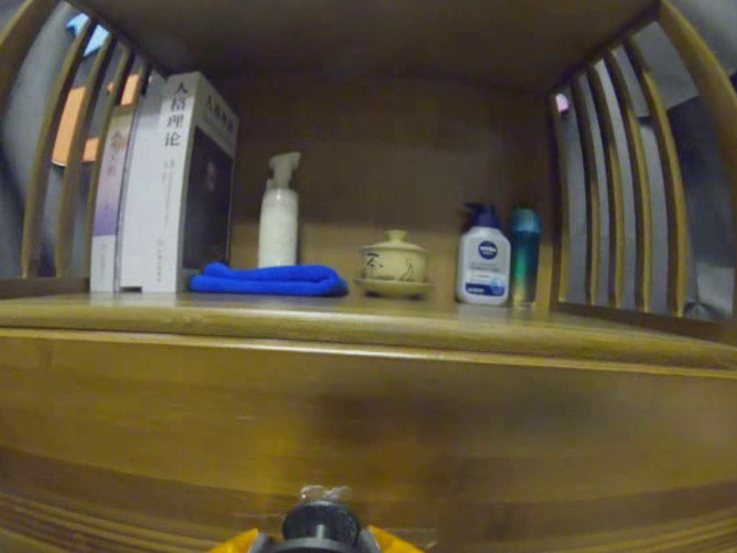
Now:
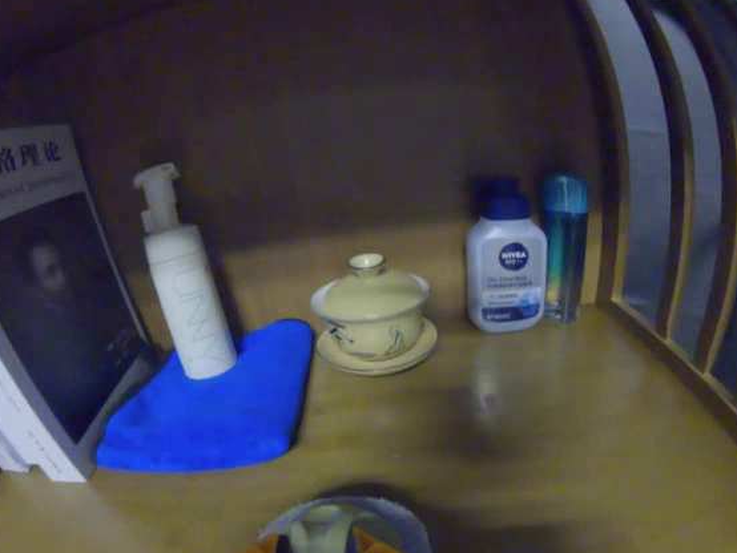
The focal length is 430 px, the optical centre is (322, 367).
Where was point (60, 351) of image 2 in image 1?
[195, 221]
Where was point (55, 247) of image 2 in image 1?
[216, 169]
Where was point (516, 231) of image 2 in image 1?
[491, 235]
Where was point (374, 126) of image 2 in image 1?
[417, 169]
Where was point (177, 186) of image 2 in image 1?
[293, 172]
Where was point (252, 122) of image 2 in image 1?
[349, 152]
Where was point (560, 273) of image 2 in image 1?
[522, 279]
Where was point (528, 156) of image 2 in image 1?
[504, 200]
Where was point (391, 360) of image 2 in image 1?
[403, 283]
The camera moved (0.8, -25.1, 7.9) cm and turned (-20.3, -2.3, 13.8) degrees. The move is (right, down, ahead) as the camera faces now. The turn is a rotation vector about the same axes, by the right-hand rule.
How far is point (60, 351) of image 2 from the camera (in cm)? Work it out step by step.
Match in image 1: (195, 221)
Lens distortion: too large to triangulate
Depth ~ 24.7 cm
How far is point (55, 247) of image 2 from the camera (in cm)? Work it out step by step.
Match in image 1: (216, 169)
Lens distortion: too large to triangulate
Depth ~ 24.4 cm
